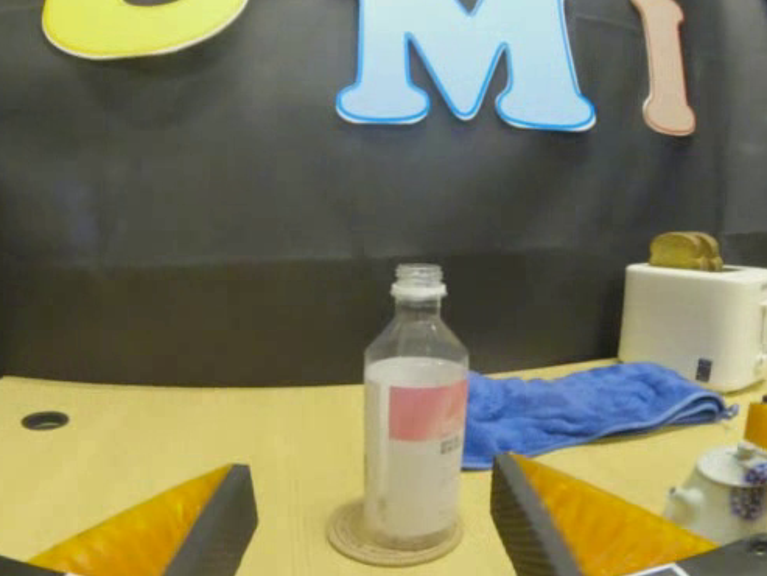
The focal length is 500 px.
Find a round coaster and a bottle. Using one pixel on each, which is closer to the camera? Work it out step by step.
Round coaster: pixel (347, 520), depth ≈ 32.8 cm
Bottle: pixel (417, 357), depth ≈ 28.0 cm
Compare the depths: 28.0 < 32.8
Closer to the camera: bottle
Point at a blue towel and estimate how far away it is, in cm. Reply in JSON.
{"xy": [534, 416], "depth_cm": 47.4}
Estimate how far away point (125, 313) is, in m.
0.619
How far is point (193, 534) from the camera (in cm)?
9.7
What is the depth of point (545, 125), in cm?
65.0
